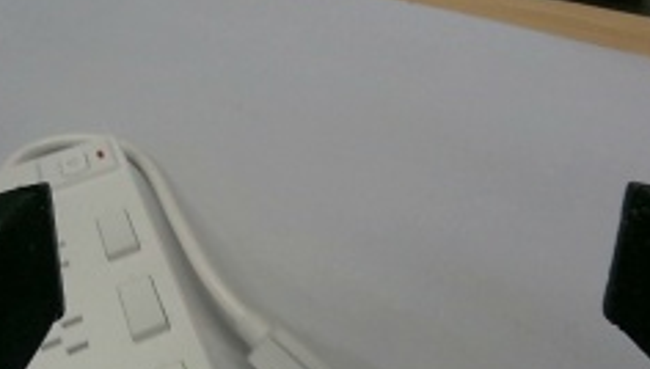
1. Which is the more distant of the spot at <585, 70> and the spot at <114, 205>?
The spot at <585, 70>.
2. Which is the more distant of the spot at <119, 301> and the spot at <458, 249>?
The spot at <458, 249>.
3. Which is the more distant of the spot at <491, 323> and the spot at <334, 235>?
The spot at <334, 235>.
4. Tell me the distance between the camera and the spot at <290, 161>. Roughly is fine.
~33 cm.
5. What is the distance between the spot at <458, 249> and the spot at <114, 205>, measured point to point? Roughly is fine.
~16 cm.
6. Judging from the image, how far is the spot at <491, 323> from the spot at <334, 235>? Roughly is fine.
~8 cm.
